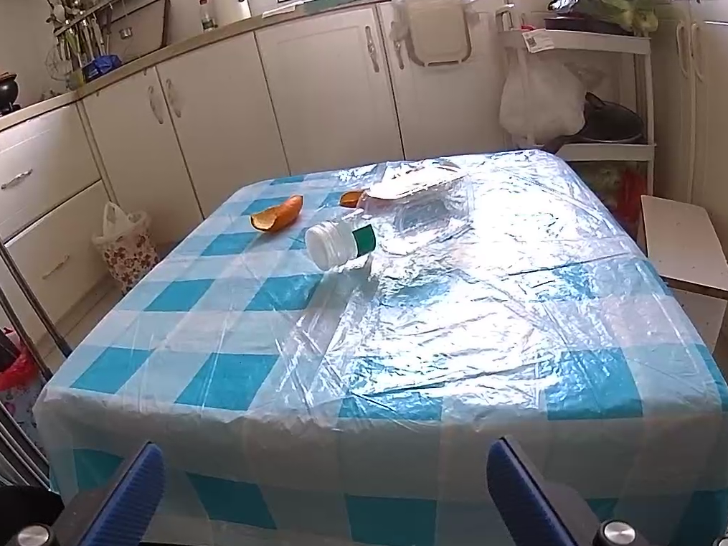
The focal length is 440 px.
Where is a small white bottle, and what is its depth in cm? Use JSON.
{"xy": [343, 239], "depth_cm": 35.4}
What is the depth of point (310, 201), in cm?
55.4
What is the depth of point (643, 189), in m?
0.887
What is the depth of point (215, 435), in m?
0.254
